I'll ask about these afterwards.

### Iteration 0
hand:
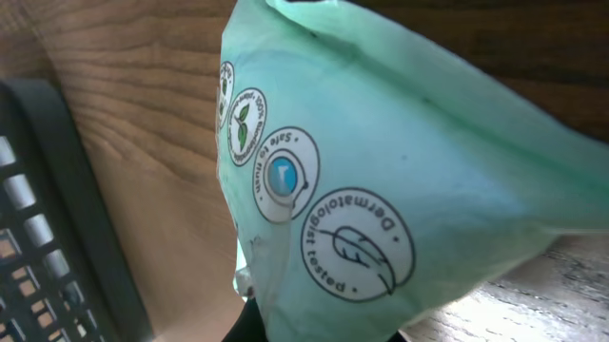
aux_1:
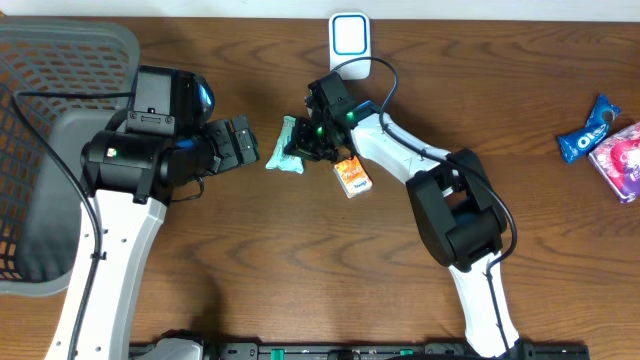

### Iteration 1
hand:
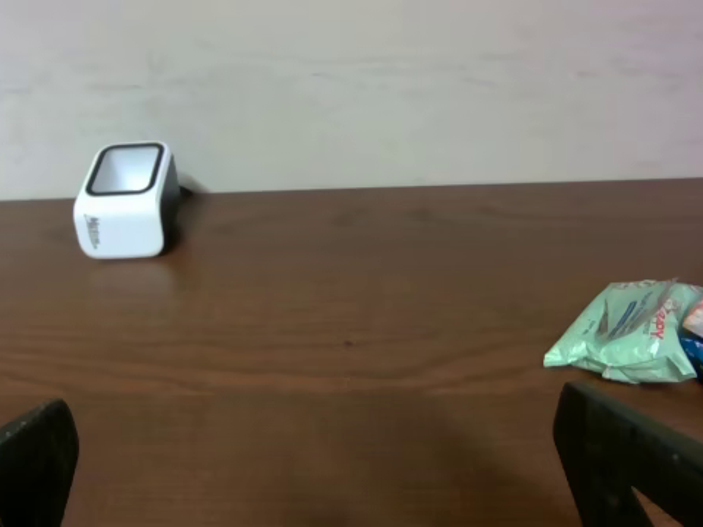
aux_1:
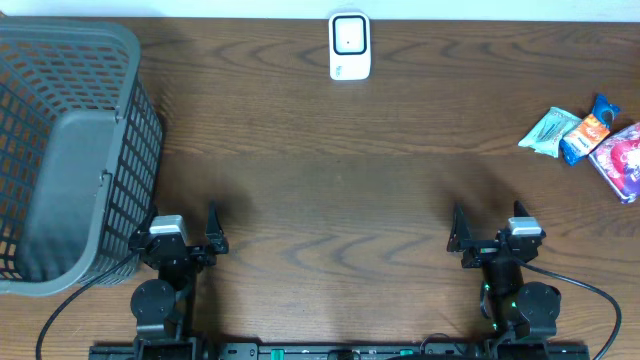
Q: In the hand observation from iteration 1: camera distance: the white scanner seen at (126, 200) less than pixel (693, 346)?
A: No
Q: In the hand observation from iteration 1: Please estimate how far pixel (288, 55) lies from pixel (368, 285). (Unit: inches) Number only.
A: 10.8
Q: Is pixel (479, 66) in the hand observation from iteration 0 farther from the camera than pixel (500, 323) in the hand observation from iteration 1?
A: No
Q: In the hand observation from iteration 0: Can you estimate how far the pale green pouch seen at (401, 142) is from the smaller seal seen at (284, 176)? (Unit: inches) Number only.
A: 1.0
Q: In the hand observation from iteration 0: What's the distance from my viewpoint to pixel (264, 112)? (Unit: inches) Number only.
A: 2.8
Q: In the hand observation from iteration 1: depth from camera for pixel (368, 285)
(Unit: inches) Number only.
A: 17.0
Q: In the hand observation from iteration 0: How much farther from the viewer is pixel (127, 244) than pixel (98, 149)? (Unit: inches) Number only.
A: 1.9
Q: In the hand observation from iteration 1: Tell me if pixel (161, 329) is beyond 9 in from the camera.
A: Yes
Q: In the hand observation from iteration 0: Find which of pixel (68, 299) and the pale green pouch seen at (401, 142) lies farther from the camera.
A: pixel (68, 299)
